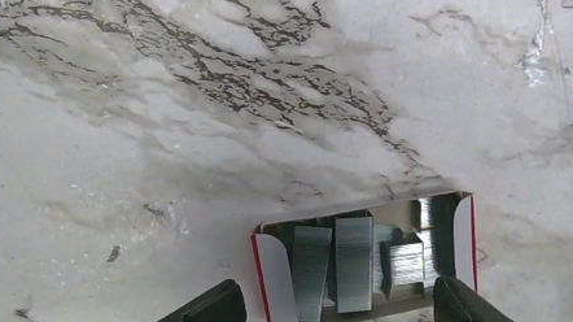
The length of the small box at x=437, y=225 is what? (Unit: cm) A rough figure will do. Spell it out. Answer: Eight centimetres.
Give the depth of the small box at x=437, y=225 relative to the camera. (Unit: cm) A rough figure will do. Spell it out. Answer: Eighteen centimetres.
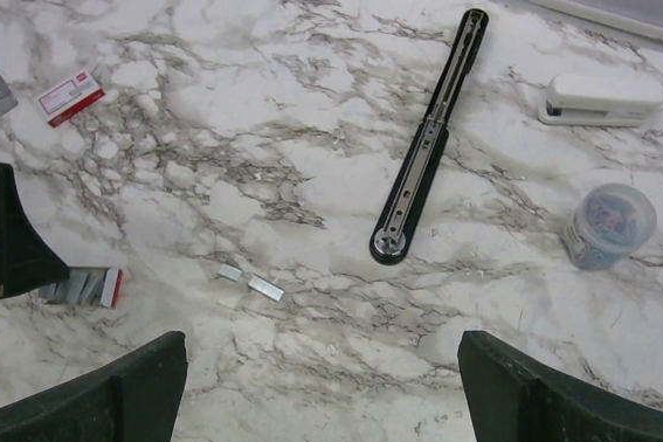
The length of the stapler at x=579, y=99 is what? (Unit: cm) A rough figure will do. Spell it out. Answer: Eleven centimetres.
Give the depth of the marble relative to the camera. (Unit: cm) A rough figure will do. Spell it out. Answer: Forty-eight centimetres.
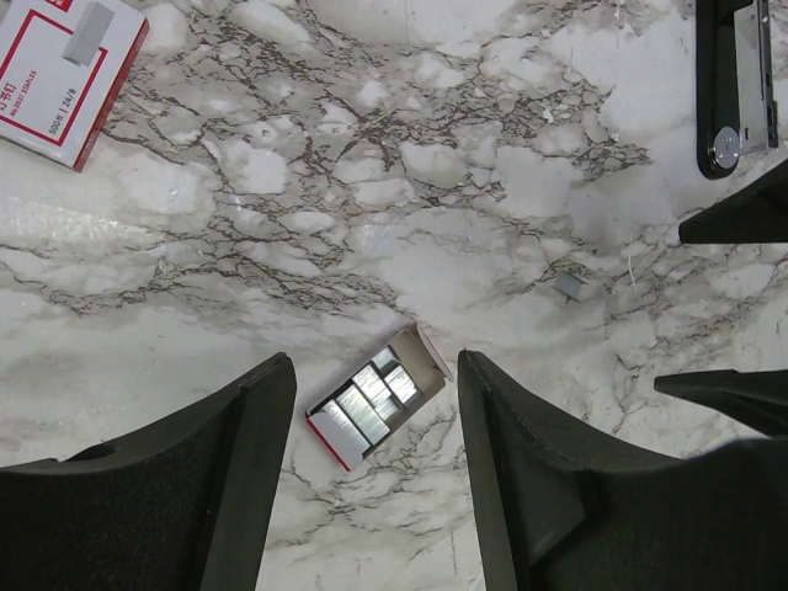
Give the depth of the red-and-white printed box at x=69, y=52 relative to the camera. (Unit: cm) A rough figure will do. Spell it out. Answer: Eighteen centimetres.
